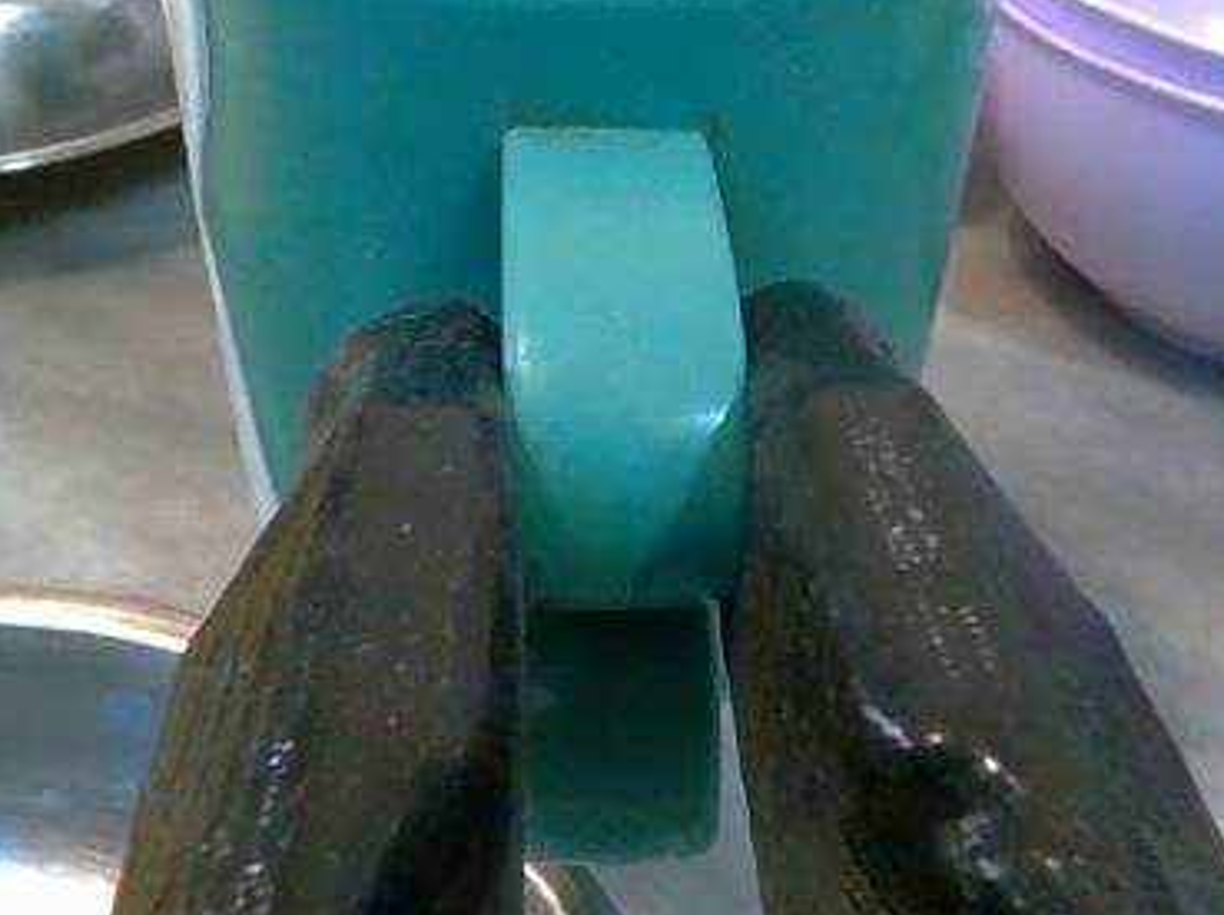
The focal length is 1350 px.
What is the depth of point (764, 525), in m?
0.072
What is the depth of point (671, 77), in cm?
9.5
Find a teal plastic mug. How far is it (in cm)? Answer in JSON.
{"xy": [592, 54], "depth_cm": 9.3}
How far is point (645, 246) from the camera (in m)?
0.086
